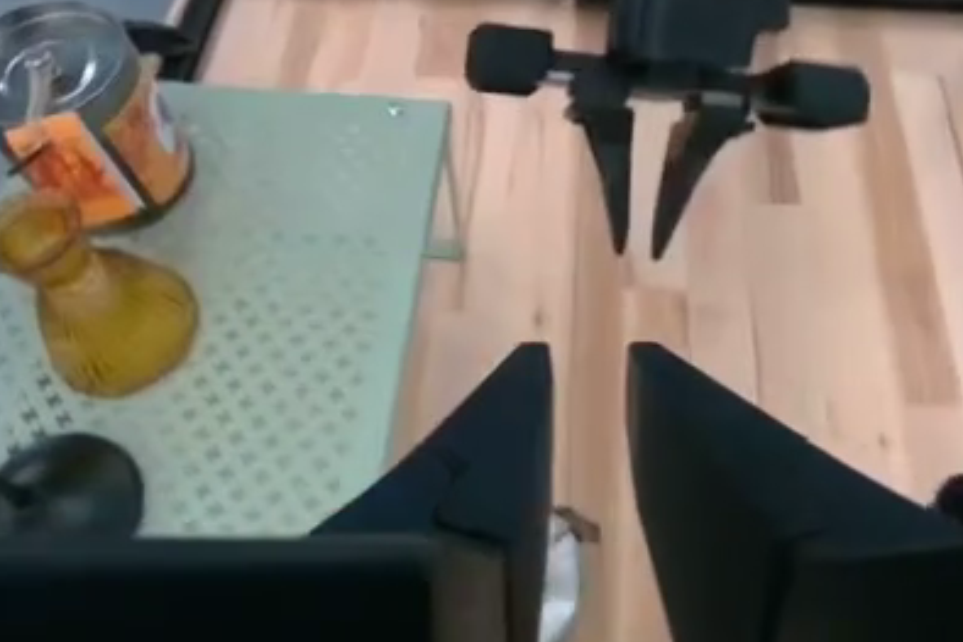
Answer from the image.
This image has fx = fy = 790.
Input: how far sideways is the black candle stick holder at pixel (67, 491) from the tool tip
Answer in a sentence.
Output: The off-center distance of the black candle stick holder at pixel (67, 491) from the gripper centerline is 0.195 metres left.
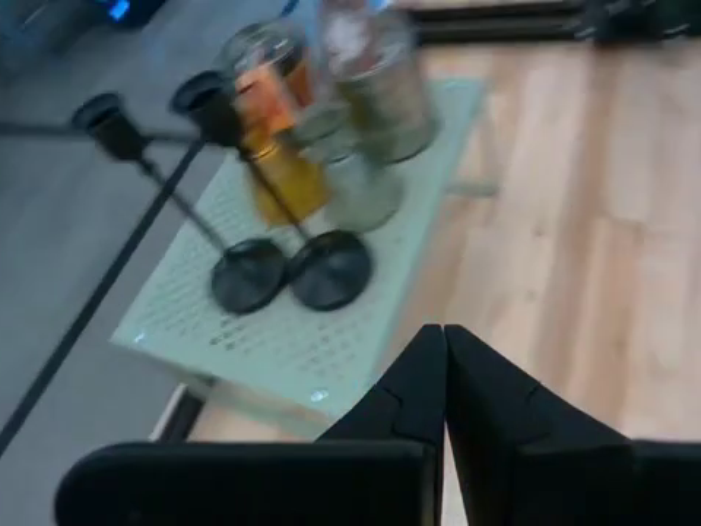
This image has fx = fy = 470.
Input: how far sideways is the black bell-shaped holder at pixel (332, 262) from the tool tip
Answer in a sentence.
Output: The off-center distance of the black bell-shaped holder at pixel (332, 262) from the gripper centerline is 0.060 metres left.
